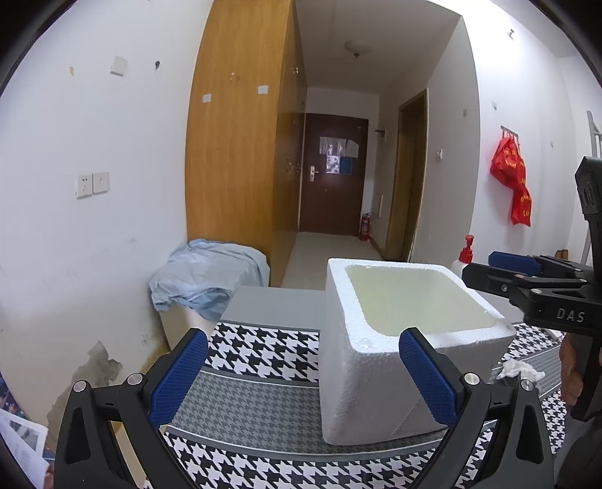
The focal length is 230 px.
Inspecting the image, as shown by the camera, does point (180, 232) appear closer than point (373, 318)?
No

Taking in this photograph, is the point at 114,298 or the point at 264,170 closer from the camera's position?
the point at 114,298

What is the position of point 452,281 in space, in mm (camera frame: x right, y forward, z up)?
(194, 254, -26)

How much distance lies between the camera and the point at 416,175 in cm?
214.9

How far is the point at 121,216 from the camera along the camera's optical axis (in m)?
0.784

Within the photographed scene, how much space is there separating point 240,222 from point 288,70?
114.1 cm

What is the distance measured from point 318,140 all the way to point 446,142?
2429 mm

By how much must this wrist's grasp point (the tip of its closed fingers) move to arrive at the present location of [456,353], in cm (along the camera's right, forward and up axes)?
(12.0, 1.1, -3.7)

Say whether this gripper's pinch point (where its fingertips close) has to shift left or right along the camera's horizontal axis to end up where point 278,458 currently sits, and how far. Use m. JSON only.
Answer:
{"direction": "left", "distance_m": 0.026}

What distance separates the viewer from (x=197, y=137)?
118.8 centimetres

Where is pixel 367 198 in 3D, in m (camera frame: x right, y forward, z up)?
(1.098, 3.708, 1.064)

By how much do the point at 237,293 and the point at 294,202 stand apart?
242.9 centimetres

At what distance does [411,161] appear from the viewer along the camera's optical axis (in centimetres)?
240.5

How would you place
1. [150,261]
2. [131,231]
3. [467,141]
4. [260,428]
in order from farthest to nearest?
[467,141]
[150,261]
[131,231]
[260,428]

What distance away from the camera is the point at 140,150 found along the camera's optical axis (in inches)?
31.83

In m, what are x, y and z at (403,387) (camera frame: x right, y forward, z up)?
(0.081, 0.153, -0.101)

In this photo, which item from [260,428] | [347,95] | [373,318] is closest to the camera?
[260,428]

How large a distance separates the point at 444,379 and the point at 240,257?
129.1 centimetres

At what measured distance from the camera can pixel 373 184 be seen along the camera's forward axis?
3.584m

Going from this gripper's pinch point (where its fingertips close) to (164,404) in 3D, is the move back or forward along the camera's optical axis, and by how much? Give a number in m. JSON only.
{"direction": "back", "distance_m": 0.070}

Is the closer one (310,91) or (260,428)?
(260,428)

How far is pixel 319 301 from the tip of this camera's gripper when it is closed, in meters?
0.380

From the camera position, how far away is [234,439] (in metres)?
0.198

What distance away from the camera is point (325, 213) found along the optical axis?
151.12 inches

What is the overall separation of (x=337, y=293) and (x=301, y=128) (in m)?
3.270

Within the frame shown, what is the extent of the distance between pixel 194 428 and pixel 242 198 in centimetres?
128.8

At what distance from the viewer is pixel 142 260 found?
97.3 cm
